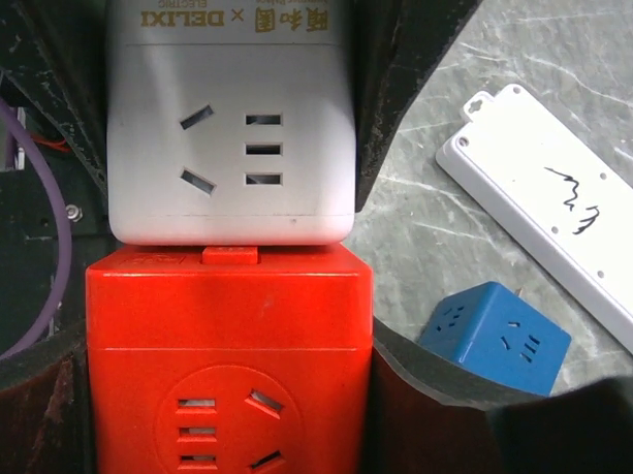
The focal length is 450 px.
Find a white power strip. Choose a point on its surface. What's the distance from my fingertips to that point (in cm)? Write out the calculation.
Where the fingertips would meet: at (238, 302), depth ≈ 14.9 cm
White power strip: at (596, 234), depth ≈ 30.8 cm
Forward = object depth - fingertip depth = 30.8 - 14.9 = 15.9 cm
Right of the fingertips ≈ 24.2 cm
Down from the fingertips ≈ -2.6 cm
Total distance = √(forward² + right² + down²) = √(15.9² + 24.2² + (-2.6)²) = 29.1 cm
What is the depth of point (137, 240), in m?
0.100
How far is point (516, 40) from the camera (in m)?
0.372
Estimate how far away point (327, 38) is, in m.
0.094
